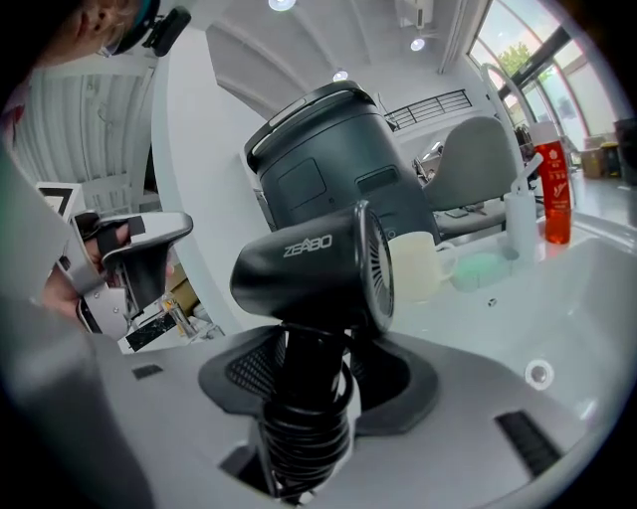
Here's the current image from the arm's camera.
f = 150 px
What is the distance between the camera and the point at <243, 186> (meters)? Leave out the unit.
0.424

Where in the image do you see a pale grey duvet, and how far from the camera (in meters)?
Not in this picture.

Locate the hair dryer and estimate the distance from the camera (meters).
<318, 268>, 0.077 m

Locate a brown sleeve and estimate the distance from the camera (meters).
Not found.

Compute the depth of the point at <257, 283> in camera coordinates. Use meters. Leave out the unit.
0.095

